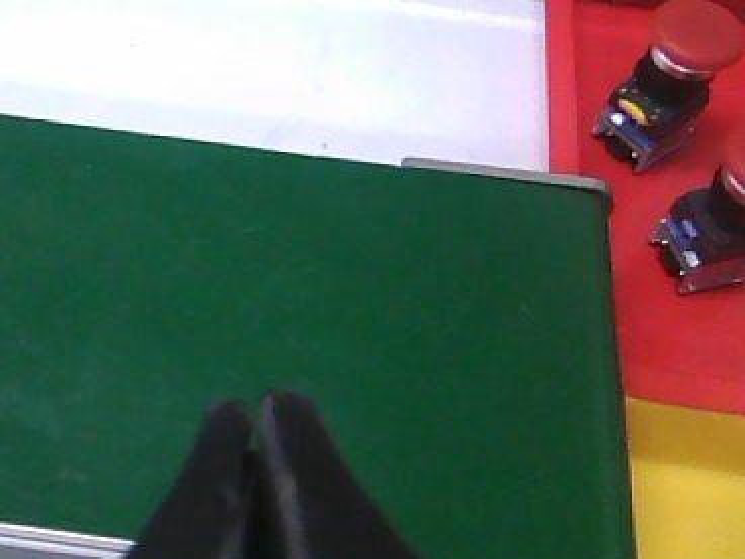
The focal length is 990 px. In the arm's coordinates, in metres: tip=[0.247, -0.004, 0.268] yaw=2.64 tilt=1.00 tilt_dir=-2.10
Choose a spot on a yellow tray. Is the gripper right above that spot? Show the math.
Yellow tray: pixel (733, 491)
Where the gripper would land: below the image
Offset right in the image ≈ 0.180 m
Offset up in the image ≈ 0.093 m
Image right, in the arm's axes = (cos(yaw), sin(yaw)) = (cos(2.64), sin(2.64)) = (-0.877, 0.481)
Image up, in the arm's axes = (-sin(yaw), cos(yaw)) = (-0.481, -0.877)
Move = offset right × image right + offset up × image up = 0.180 × (-0.877, 0.481) + 0.093 × (-0.481, -0.877) = (-0.203, 0.005) m
New position = tip + move = (0.247, -0.004) + (-0.203, 0.005) = (0.044, 0.001) m
Distance to move = √((-0.203)² + 0.005²) = 0.203 m
Lined up (within 0.02 m)? 0.203 ≥ 0.02, so no
